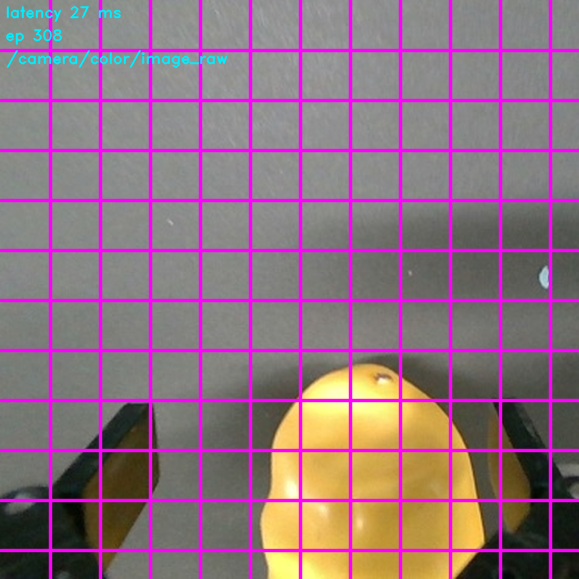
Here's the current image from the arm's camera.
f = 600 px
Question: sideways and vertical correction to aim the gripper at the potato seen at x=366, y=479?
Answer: right by 11 millimetres; down by 8 millimetres

